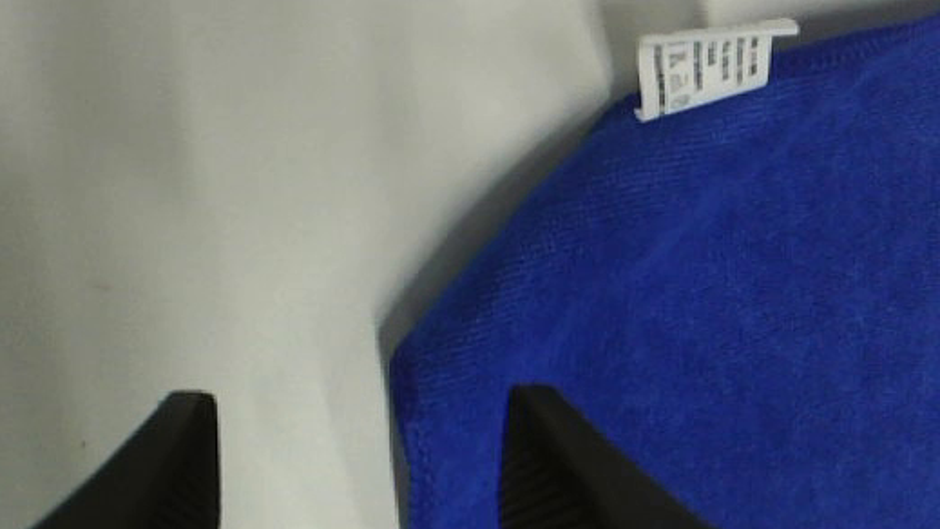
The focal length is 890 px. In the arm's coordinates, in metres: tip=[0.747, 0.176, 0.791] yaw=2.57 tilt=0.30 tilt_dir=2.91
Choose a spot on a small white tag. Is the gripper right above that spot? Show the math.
Small white tag: at (692, 67)
Spot straight below the gripper: (263, 295)
Gap right in the image ≈ 0.078 m
Gap up in the image ≈ 0.048 m
Image right, in the arm's axes = (cos(yaw), sin(yaw)) = (cos(2.57), sin(2.57)) = (-0.841, 0.541)
Image up, in the arm's axes = (-sin(yaw), cos(yaw)) = (-0.541, -0.841)
Move = gap right × image right + gap up × image up = 0.078 × (-0.841, 0.541) + 0.048 × (-0.541, -0.841) = (-0.092, 0.002) m
Target = tip + move = (0.747, 0.176) + (-0.092, 0.002) = (0.655, 0.178) m
Distance to move = √((-0.092)² + 0.002²) = 0.092 m
Lined up (within 0.02 m)? 0.092 ≥ 0.02, so no
